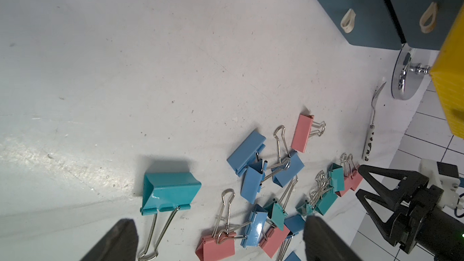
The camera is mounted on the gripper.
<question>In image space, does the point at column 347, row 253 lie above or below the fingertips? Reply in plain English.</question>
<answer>In the 2D image, the point at column 347, row 253 is below the fingertips.</answer>
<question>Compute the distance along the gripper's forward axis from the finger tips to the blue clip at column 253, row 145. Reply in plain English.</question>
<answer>Measured along the approach axis, the fingertips are short of the blue clip at column 253, row 145 by 15.8 cm.</answer>
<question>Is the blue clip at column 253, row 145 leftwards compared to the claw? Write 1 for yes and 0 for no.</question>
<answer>0</answer>
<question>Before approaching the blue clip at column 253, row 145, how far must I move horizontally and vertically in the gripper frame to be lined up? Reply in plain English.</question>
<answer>The sideways and vertical offset from the gripper's axis to the blue clip at column 253, row 145 is 4.8 cm to the right and 8.3 cm down.</answer>
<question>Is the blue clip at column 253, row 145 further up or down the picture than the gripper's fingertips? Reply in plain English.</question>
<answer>The blue clip at column 253, row 145 is further up in the picture.</answer>
